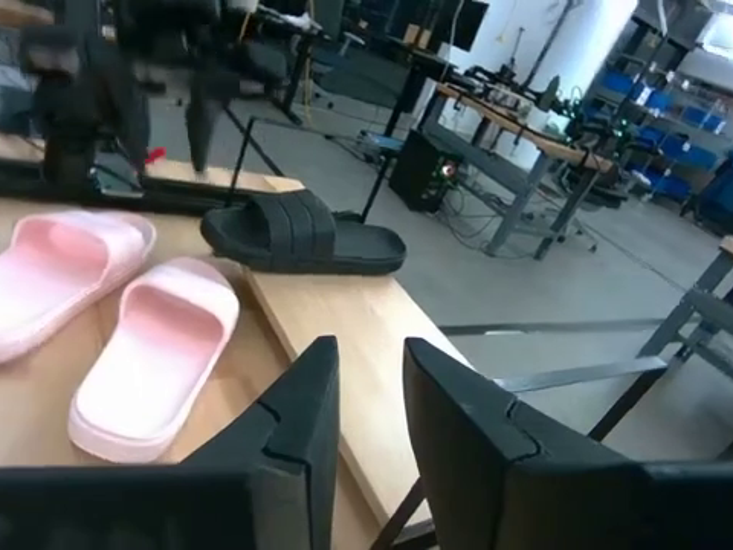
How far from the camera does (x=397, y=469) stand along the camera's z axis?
384 mm

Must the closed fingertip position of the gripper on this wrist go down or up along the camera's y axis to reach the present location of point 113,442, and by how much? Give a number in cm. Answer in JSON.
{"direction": "down", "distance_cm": 9.3}

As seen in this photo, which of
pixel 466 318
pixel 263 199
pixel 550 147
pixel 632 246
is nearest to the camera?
pixel 263 199

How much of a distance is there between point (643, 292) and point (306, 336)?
4143 millimetres

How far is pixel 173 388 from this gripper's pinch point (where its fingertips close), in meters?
0.318

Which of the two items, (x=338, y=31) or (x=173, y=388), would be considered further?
(x=338, y=31)

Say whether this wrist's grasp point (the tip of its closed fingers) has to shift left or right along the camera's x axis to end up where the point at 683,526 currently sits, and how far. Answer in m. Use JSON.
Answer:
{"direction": "right", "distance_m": 0.019}

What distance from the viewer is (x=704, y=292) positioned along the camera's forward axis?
2.601 metres

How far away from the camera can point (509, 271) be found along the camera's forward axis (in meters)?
3.382

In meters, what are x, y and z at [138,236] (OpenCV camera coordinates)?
(-0.242, -0.041, 0.511)

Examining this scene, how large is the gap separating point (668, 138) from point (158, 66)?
6289mm

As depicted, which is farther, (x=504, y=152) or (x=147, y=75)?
(x=504, y=152)

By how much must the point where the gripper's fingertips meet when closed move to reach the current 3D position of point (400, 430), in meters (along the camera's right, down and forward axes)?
(0.024, 0.111, 0.309)

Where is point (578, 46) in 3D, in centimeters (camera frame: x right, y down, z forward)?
(168.7, -183.1, 407.2)

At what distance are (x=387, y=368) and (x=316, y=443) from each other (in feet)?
1.373

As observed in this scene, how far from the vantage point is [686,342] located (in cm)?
281.9

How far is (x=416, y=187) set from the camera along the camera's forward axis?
3769 millimetres

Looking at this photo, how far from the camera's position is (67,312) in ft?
1.369

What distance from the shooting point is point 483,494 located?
2.61 inches

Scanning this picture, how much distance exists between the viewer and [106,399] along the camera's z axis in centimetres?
33.9

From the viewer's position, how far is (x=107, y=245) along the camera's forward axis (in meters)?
0.460

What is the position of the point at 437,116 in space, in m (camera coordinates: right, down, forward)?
(0.564, -1.276, 4.053)

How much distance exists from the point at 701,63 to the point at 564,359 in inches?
172.64

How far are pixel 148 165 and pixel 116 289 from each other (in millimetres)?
290

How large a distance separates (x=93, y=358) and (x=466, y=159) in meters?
3.508

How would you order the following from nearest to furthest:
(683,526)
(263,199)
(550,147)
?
(683,526)
(263,199)
(550,147)
